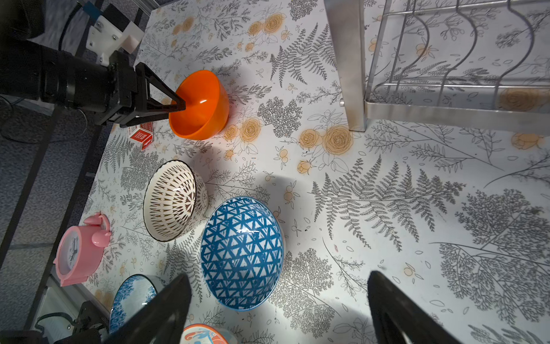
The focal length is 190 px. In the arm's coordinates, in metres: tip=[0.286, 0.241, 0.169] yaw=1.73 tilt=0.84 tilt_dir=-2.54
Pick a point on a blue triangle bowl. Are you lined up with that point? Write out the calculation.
Blue triangle bowl: pixel (241, 252)
Going straight down, the gripper lands at: (334, 253)
Offset right in the picture ~ -0.123 m
Offset up in the picture ~ -0.005 m
Picture right, in the arm's axes = (cos(yaw), sin(yaw)) = (cos(1.73), sin(1.73)) = (-0.159, 0.987)
Picture up, in the arm's axes = (-sin(yaw), cos(yaw)) = (-0.987, -0.159)
Move = offset right * picture right + offset up * picture up = -0.123 * (-0.159, 0.987) + (-0.005) * (-0.987, -0.159) = (0.024, -0.121) m
Goal = tip + move = (0.286, 0.241) + (0.024, -0.121) = (0.310, 0.120) m
Distance to move = sqrt(0.024**2 + (-0.121)**2) = 0.123 m
Lined up (within 0.02 m)? 0.123 >= 0.02, so no
